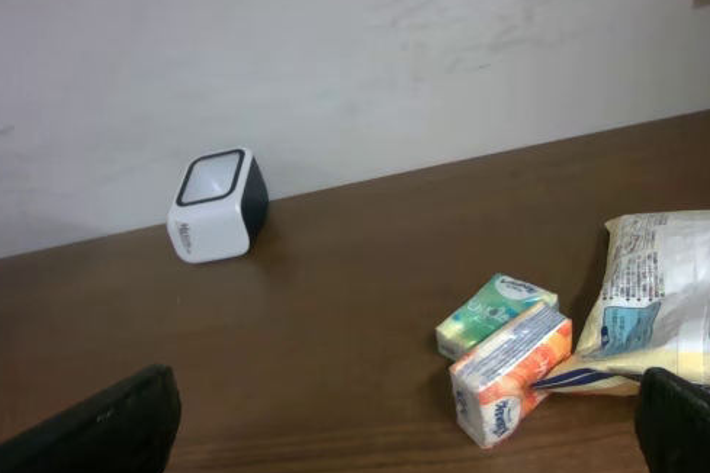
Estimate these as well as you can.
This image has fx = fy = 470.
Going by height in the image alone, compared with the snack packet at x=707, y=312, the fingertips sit lower.
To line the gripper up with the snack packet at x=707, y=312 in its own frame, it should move 15 centimetres right and 6 centimetres down.
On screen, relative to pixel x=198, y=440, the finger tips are higher.
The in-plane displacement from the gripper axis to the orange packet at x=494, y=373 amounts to 5 centimetres right and 10 centimetres down.
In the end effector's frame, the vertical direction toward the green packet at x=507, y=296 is down.
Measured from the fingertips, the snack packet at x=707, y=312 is 20 centimetres away.
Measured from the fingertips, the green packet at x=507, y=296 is 25 centimetres away.
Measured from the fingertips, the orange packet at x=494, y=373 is 16 centimetres away.
